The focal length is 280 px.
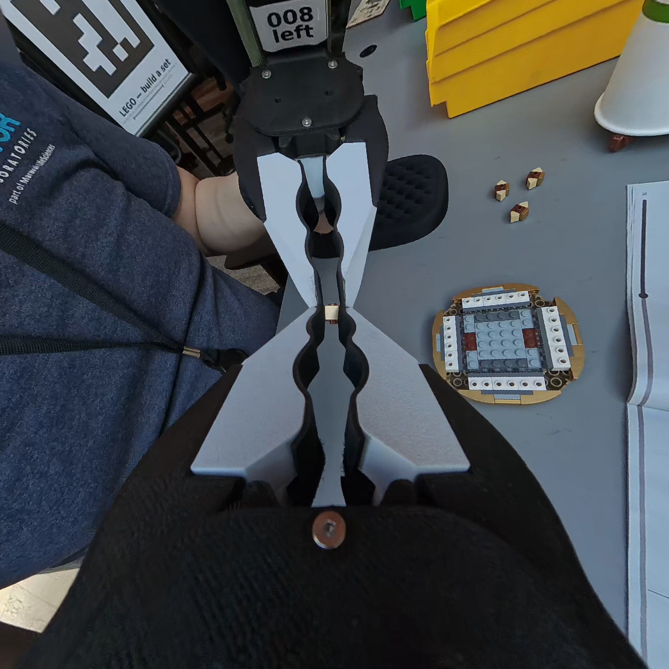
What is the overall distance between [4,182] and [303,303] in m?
0.25

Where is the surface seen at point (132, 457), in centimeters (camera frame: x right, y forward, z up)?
(-16.2, 22.6, -9.9)

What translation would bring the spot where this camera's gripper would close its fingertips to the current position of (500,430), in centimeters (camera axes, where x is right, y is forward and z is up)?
(12.6, 5.6, -8.5)

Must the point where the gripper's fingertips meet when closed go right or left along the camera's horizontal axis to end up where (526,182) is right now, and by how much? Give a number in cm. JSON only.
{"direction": "right", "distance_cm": 19.3}

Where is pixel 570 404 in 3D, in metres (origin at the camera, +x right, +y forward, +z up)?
(0.167, 0.199, -0.049)

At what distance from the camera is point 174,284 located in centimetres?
27.3

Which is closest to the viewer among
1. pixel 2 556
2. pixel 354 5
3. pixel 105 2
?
pixel 2 556

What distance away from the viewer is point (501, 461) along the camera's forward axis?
0.07 metres

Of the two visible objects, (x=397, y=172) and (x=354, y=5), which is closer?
(x=397, y=172)

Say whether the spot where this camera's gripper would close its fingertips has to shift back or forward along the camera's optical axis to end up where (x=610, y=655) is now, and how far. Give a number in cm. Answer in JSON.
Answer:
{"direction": "back", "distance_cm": 11.3}

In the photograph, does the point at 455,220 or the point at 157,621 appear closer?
the point at 157,621

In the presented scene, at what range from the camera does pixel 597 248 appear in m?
0.23

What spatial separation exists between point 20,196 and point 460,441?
31.5 cm

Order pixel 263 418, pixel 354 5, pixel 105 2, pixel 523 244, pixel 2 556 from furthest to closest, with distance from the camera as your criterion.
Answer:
1. pixel 354 5
2. pixel 105 2
3. pixel 523 244
4. pixel 2 556
5. pixel 263 418

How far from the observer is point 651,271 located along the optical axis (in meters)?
0.21

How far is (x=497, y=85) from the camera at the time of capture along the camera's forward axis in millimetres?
327

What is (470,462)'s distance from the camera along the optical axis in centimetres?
6.5

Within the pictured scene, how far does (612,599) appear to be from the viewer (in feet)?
0.52

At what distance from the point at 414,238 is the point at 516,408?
196 mm

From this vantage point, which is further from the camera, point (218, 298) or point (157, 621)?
point (218, 298)

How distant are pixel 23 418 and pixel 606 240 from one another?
447 millimetres

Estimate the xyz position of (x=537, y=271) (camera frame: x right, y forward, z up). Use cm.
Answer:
(17.7, 24.4, 5.5)

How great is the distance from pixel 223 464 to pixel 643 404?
0.25 metres

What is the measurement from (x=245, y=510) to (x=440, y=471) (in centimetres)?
4.2

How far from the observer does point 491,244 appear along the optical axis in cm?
27.3

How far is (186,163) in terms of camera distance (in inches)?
88.00

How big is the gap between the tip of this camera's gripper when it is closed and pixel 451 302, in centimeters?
16.0
